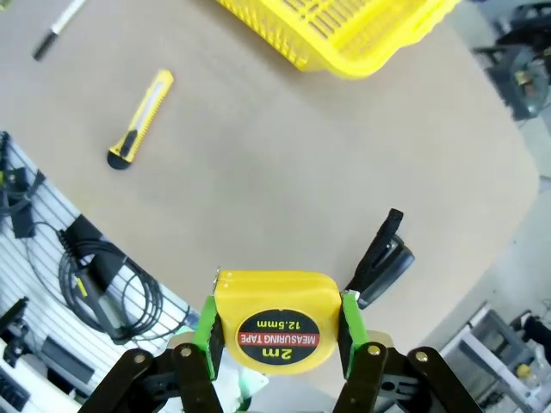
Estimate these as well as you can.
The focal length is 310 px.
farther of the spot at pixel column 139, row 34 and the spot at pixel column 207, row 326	spot at pixel column 139, row 34
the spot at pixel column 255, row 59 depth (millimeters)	370
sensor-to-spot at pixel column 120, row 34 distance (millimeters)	339
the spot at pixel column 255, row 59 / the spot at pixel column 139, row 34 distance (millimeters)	165
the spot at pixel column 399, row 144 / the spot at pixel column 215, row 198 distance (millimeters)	269
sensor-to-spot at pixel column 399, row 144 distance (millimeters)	416
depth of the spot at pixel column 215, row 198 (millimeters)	409
